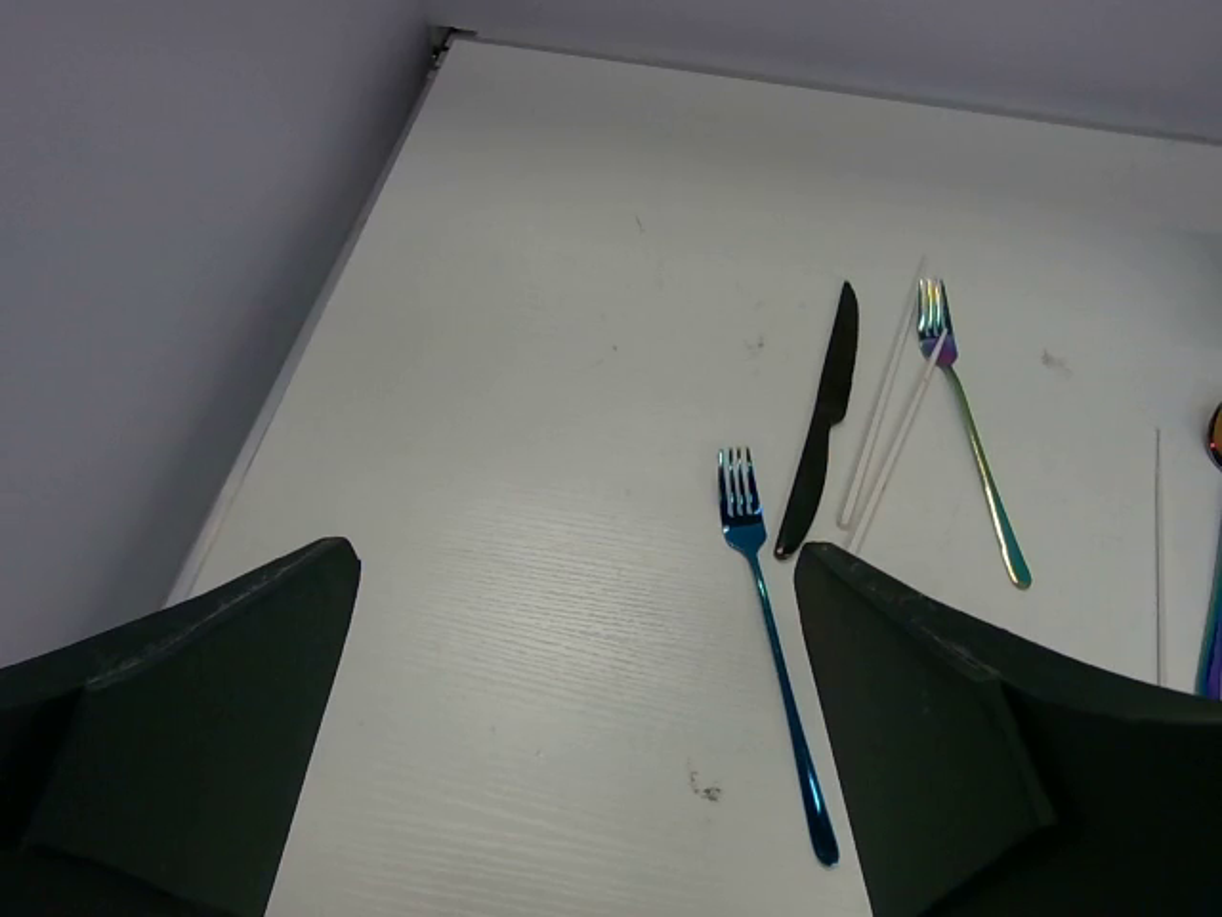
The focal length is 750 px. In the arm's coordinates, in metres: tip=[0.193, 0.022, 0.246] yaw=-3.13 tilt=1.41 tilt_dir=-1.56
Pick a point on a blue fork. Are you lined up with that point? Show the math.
Blue fork: pixel (745, 533)
Where the gripper would land if it went straight down: (580, 761)
Error right in the image ≈ 0.088 m
Error up in the image ≈ 0.119 m
Image right, in the arm's axes = (cos(yaw), sin(yaw)) = (cos(-3.13), sin(-3.13)) = (-1.000, -0.012)
Image up, in the arm's axes = (-sin(yaw), cos(yaw)) = (0.012, -1.000)
Move = error right × image right + error up × image up = 0.088 × (-1.000, -0.012) + 0.119 × (0.012, -1.000) = (-0.087, -0.120) m
Goal = tip + move = (0.193, 0.022) + (-0.087, -0.120) = (0.106, -0.098) m
Distance to move = √((-0.087)² + (-0.120)²) = 0.148 m
Lined up (within 0.02 m)? 0.148 ≥ 0.02, so no
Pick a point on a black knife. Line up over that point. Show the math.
Black knife: pixel (842, 348)
Where the gripper would land if it went straight down: (580, 761)
Error right in the image ≈ 0.163 m
Error up in the image ≈ 0.251 m
Image right, in the arm's axes = (cos(yaw), sin(yaw)) = (cos(-3.13), sin(-3.13)) = (-1.000, -0.012)
Image up, in the arm's axes = (-sin(yaw), cos(yaw)) = (0.012, -1.000)
Move = error right × image right + error up × image up = 0.163 × (-1.000, -0.012) + 0.251 × (0.012, -1.000) = (-0.160, -0.253) m
Goal = tip + move = (0.193, 0.022) + (-0.160, -0.253) = (0.033, -0.231) m
Distance to move = √((-0.160)² + (-0.253)²) = 0.299 m
Lined up already (within 0.02 m)? 0.299 ≥ 0.02, so no
